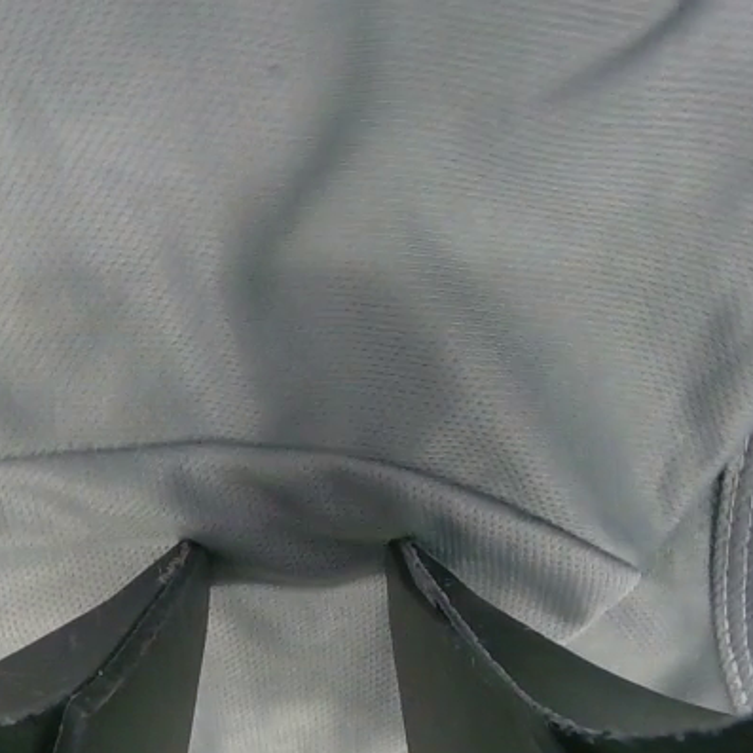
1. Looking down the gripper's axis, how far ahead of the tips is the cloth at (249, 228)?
About 2.3 centimetres.
